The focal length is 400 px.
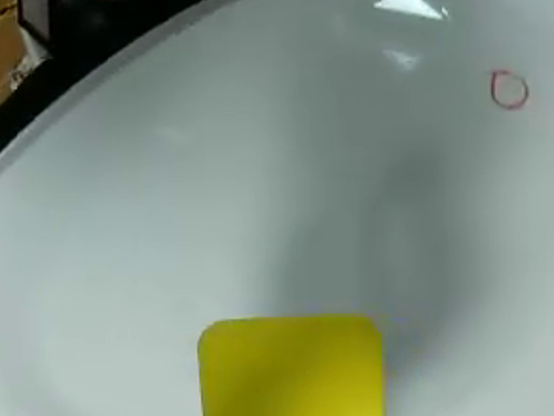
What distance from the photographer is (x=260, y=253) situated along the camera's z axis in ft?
0.619

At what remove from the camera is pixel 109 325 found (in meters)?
0.187

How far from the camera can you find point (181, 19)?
0.769 feet

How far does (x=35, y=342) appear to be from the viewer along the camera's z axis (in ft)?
0.618

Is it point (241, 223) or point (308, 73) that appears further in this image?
point (308, 73)

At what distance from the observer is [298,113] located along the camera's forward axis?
0.207m

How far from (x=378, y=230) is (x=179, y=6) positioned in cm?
19.4

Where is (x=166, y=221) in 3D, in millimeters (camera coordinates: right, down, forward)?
(-56, 5, 198)

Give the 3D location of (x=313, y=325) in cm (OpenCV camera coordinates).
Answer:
(0.9, 2.8, 9.4)

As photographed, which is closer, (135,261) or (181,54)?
(135,261)

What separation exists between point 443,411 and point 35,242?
24.0 cm

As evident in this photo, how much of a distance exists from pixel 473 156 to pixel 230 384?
0.170m

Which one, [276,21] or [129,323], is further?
[276,21]

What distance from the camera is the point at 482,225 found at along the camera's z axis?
18.3 cm

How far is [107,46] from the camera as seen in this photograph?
0.781 feet

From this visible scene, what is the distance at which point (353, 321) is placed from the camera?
0.094 metres

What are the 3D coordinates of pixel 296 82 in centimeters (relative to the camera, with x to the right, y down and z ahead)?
(1.0, -6.9, 21.3)

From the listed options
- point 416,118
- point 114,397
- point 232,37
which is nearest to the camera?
point 114,397

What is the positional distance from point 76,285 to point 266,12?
0.192 metres

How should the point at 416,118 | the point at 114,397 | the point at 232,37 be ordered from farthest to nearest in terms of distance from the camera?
the point at 232,37
the point at 416,118
the point at 114,397

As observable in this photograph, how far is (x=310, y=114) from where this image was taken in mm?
206

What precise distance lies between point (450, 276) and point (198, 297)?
0.122 meters

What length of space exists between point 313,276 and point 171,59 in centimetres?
15.3
